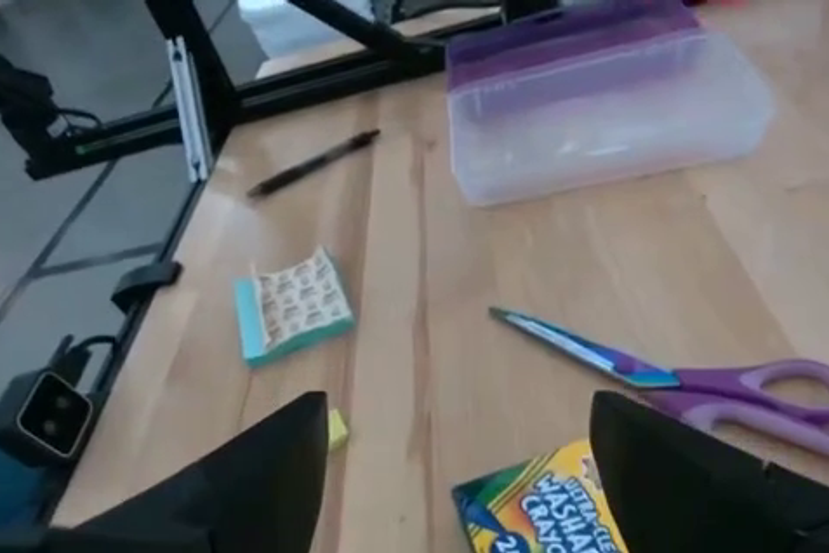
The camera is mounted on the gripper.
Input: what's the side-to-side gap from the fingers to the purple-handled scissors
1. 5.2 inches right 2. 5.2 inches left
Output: 1
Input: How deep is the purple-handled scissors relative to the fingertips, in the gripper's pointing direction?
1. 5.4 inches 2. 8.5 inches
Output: 1
